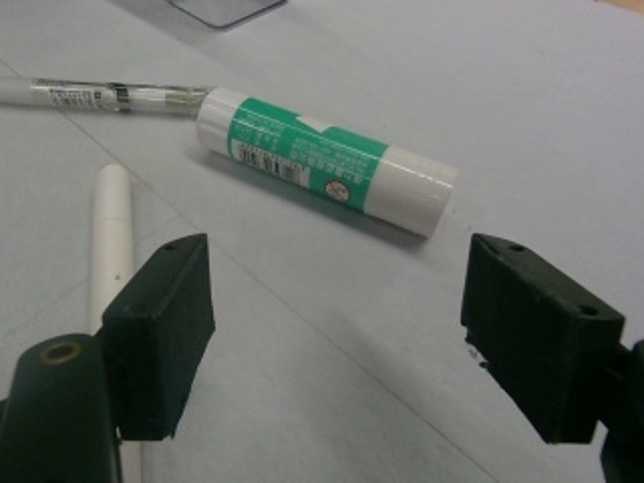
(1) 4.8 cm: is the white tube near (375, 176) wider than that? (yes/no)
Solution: no
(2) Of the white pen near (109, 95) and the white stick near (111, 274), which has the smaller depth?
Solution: The white stick is in front.
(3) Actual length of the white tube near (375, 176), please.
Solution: Around 9.6 cm, longest side.
